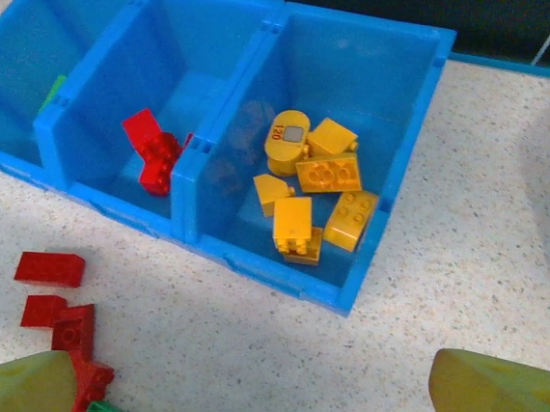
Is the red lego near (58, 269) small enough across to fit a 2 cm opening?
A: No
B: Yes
A

